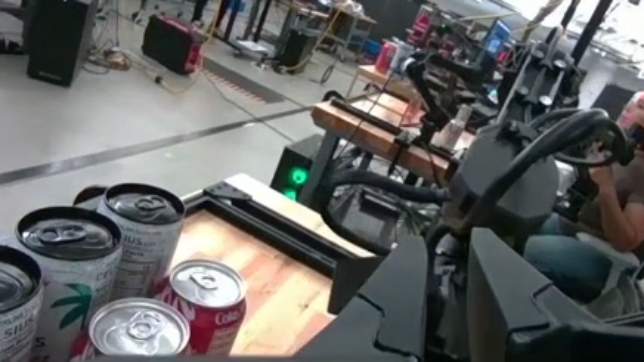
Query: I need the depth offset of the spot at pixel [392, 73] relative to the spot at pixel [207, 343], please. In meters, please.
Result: 1.57m farther.
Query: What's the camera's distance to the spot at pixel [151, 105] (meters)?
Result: 3.70m or so.
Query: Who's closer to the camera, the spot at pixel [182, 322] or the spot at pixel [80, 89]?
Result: The spot at pixel [182, 322] sits closer.
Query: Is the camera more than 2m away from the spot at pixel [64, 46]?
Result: yep
